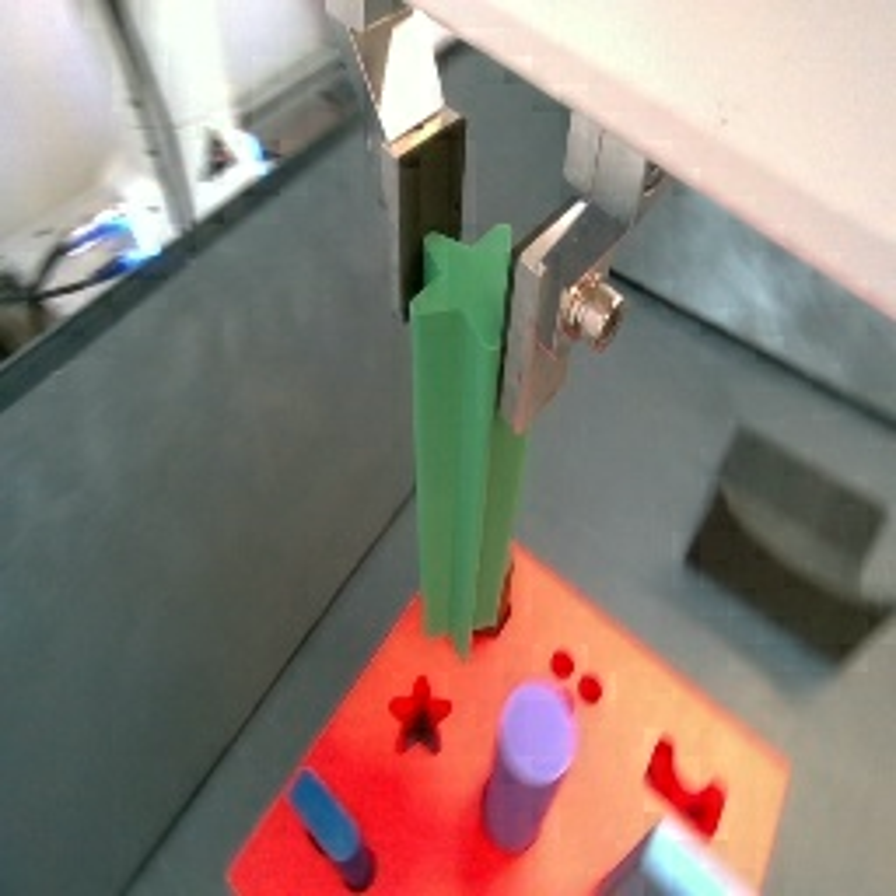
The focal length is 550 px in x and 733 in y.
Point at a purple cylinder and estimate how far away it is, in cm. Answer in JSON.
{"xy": [537, 733], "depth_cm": 23.3}
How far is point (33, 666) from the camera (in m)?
0.310
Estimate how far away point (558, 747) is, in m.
0.230
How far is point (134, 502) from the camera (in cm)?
34.6
